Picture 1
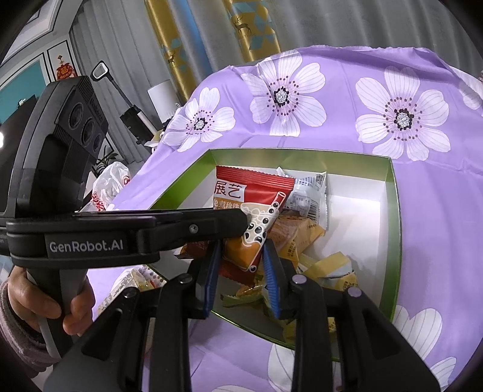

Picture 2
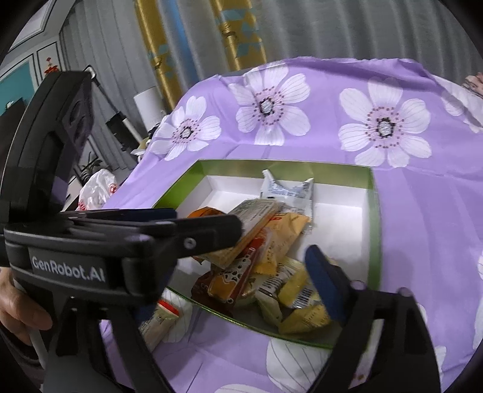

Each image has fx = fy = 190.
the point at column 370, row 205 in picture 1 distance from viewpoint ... 201 mm
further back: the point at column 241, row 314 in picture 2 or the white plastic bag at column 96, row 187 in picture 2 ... the white plastic bag at column 96, row 187 in picture 2
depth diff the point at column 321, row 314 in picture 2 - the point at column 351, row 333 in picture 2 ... 76 mm
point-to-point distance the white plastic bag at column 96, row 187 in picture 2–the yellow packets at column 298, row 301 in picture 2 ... 876 mm
